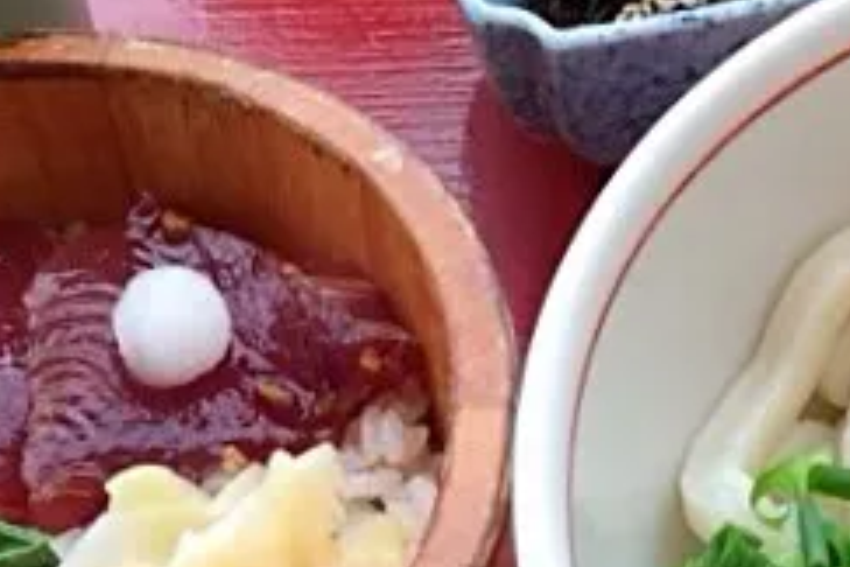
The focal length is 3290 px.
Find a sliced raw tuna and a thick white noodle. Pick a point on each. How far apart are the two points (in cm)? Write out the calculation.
Sliced raw tuna: pixel (215, 411), depth ≈ 52.9 cm
Thick white noodle: pixel (799, 362), depth ≈ 48.6 cm
Gap in the image plane ≈ 9.2 cm
Depth gap = 52.9 - 48.6 = 4.3 cm
Distance = √(gap in the image plane² + depth gap²) = √(9.2² + 4.3²) = 10.2 cm
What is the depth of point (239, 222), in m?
0.552
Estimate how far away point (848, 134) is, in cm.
48.8
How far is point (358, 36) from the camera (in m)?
0.612
